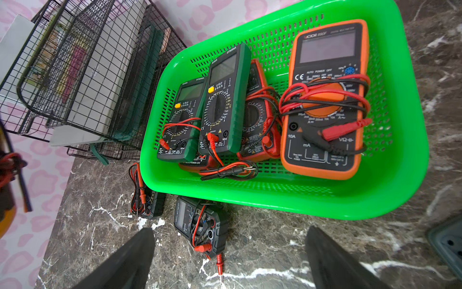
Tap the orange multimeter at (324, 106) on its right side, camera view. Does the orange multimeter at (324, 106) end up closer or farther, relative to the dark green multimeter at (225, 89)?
Closer.
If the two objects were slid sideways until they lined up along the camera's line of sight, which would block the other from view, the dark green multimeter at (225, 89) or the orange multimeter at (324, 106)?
The orange multimeter.
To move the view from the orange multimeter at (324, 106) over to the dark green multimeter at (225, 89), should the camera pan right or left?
Left.
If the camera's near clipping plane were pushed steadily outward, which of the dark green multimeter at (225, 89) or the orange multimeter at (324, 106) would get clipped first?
The orange multimeter.
